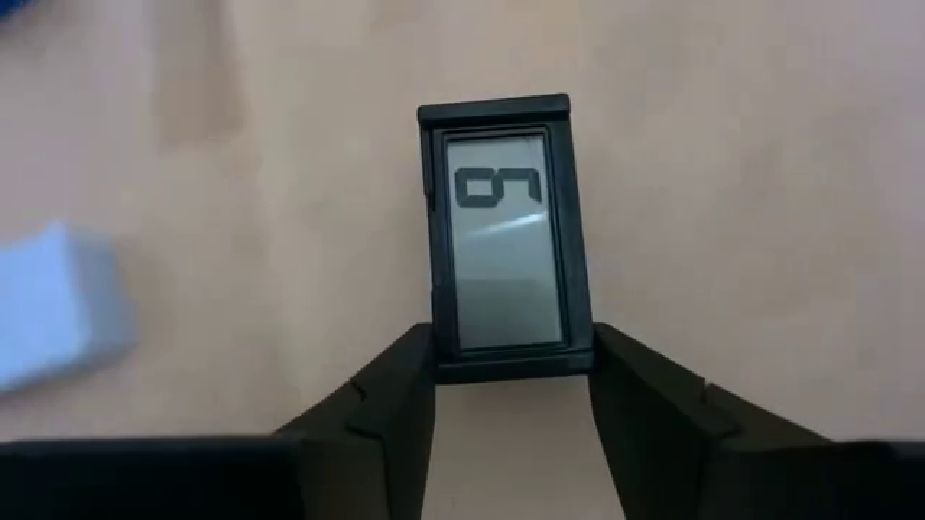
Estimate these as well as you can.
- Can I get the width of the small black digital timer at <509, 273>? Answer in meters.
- 0.032 m
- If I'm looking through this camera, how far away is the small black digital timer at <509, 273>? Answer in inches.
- 3.8 in
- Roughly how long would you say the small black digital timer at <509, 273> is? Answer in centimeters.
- 5.8 cm
